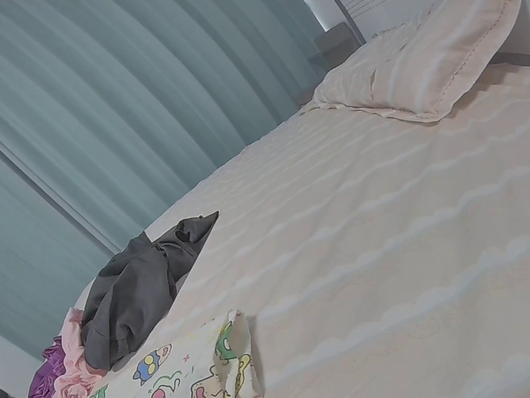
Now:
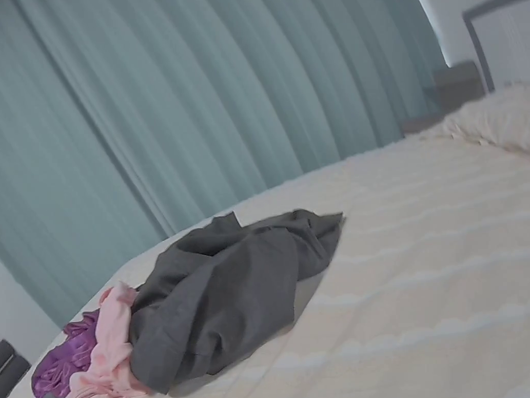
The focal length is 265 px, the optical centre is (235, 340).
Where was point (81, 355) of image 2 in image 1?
[58, 367]
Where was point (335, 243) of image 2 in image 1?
[204, 241]
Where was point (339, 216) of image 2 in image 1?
[216, 215]
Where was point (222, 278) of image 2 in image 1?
[122, 290]
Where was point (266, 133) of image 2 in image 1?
[176, 141]
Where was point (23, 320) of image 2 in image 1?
[6, 364]
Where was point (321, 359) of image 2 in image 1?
[181, 322]
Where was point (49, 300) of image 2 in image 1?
[25, 340]
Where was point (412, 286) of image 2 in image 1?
[234, 261]
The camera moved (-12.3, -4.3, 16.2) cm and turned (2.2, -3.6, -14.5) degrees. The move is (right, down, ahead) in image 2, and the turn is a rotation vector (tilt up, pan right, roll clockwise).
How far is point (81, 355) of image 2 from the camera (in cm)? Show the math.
Same point in image 1: (58, 367)
Lens distortion: too large to triangulate
Depth by eye ~ 42.6 cm
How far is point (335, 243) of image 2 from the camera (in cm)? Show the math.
Same point in image 1: (204, 241)
Lens distortion: too large to triangulate
Depth by eye ~ 36.6 cm
